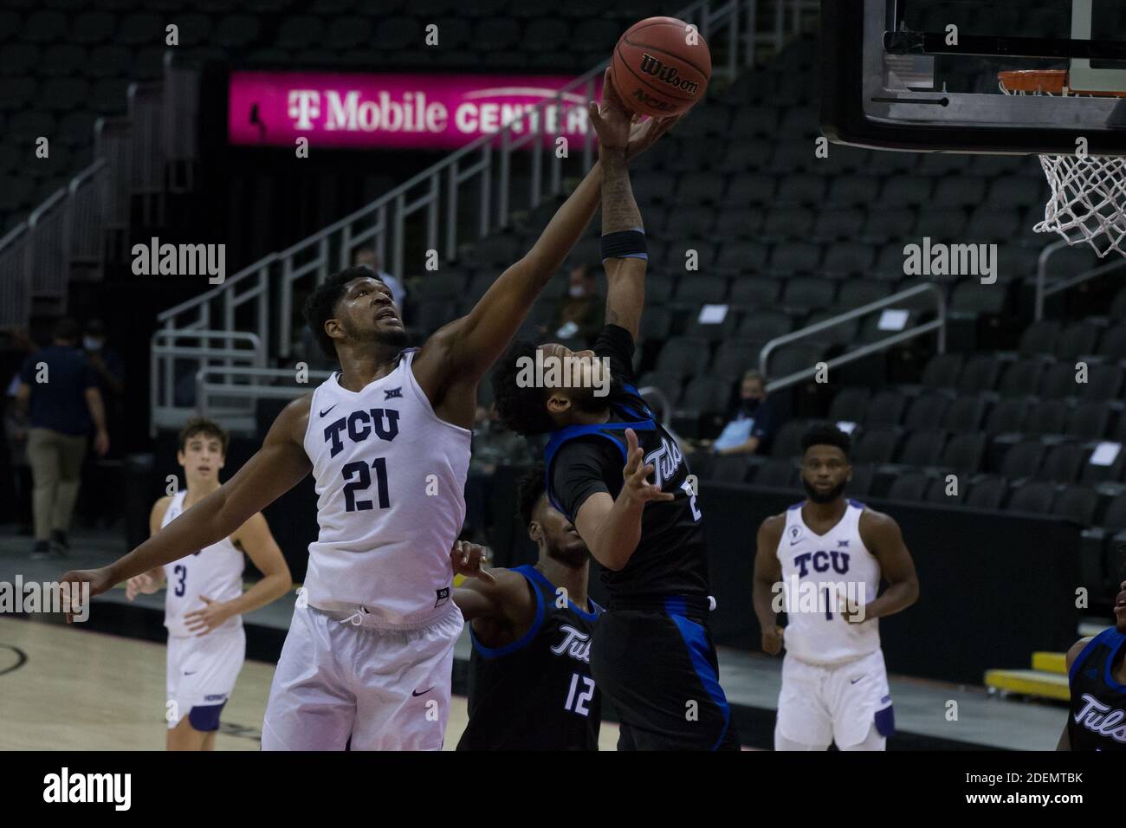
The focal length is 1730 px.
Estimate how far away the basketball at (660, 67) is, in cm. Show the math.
Opposite edges: (609, 67), (711, 67)
True span ≈ 25.0 cm
Apparent span = 711 − 609 = 102 px
Depth = focal length × true span ÷ apparent span = 1730 × 25.0 ÷ 102 = 424.0 cm
